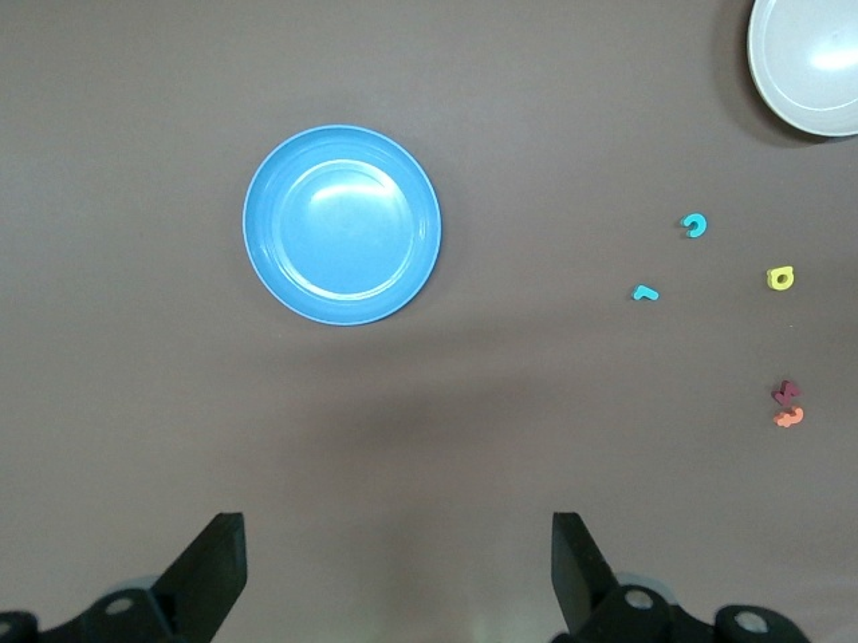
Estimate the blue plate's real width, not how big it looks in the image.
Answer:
19.7 cm.
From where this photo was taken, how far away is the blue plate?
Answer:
53.3 cm.
